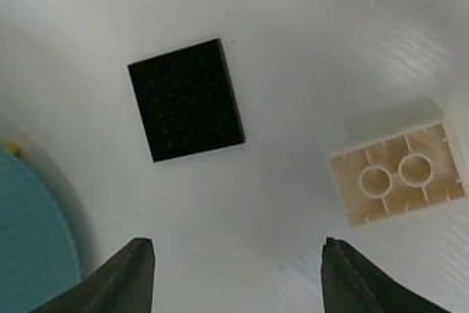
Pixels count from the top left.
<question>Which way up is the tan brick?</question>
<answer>The tan brick is upside down, with its hollow underside showing.</answer>
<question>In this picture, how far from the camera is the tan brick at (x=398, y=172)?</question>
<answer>8.5 inches</answer>
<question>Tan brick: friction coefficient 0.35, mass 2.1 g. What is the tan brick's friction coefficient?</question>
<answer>0.35</answer>
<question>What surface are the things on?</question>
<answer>a smooth grey surface</answer>
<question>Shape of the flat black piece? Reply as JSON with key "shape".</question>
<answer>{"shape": "square"}</answer>
